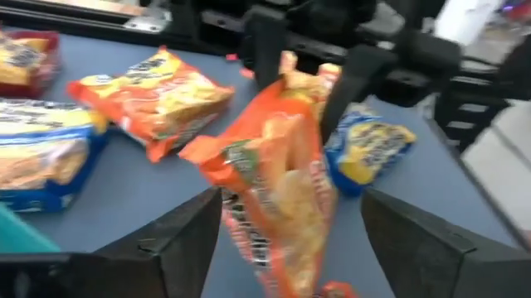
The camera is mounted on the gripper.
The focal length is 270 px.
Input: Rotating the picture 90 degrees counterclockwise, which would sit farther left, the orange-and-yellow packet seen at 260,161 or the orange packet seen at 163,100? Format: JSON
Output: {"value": "the orange packet"}
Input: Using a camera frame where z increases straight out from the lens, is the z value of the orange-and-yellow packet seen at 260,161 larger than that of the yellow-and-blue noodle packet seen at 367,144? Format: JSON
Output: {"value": "no"}
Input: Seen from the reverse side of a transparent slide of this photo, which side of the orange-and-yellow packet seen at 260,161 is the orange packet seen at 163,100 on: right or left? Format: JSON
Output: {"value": "right"}
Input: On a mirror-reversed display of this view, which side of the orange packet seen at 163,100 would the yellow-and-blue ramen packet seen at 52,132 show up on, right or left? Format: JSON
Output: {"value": "right"}
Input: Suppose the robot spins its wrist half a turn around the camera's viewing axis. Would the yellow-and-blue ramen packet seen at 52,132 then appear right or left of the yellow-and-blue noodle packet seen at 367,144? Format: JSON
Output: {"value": "right"}
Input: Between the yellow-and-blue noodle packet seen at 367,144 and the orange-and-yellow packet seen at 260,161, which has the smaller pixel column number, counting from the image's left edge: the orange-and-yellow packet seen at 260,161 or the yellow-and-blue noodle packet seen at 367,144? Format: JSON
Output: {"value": "the orange-and-yellow packet"}
